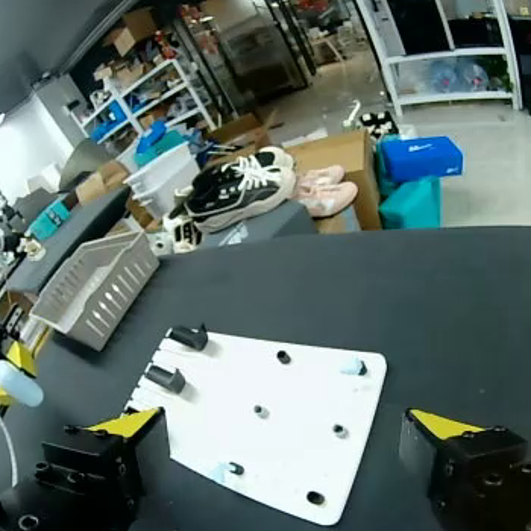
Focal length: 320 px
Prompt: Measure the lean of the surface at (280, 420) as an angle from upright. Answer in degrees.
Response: 89

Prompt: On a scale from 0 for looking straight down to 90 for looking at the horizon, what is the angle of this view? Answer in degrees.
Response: 55

